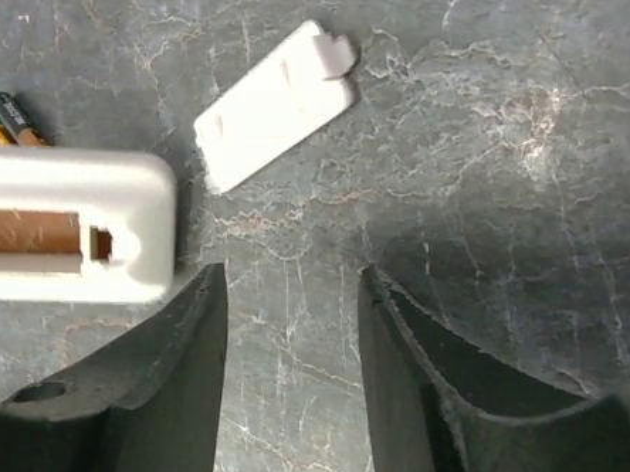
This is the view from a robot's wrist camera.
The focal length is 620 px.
Taking depth into account, what's the distance between point (612, 236) and point (81, 77)?
[A] 191 millimetres [B] 838 millimetres [C] 400 millimetres
A
Work out how far point (43, 277) is from the camera's viewpoint.
[A] 573 millimetres [B] 394 millimetres [C] 186 millimetres [D] 271 millimetres
C
Point (142, 46) from point (109, 323), distance?
[A] 57 millimetres [B] 112 millimetres [C] 29 millimetres
B
Tell me the distance from the camera to point (464, 153).
[A] 131 millimetres [B] 215 millimetres
A
